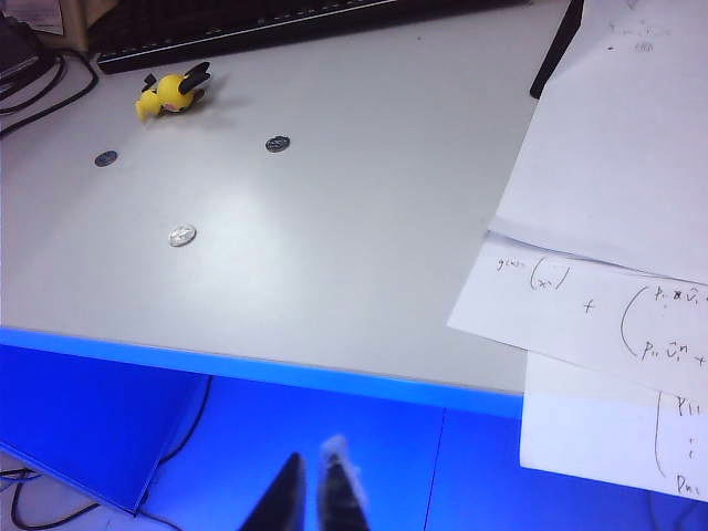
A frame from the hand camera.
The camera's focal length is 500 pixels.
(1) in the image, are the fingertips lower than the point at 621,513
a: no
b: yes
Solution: a
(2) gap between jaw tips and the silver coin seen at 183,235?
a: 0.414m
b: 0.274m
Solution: b
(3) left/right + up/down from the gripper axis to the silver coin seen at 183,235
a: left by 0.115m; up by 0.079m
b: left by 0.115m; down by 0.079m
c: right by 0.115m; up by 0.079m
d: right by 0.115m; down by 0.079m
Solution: b
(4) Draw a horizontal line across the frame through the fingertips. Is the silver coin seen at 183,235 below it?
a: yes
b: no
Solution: b
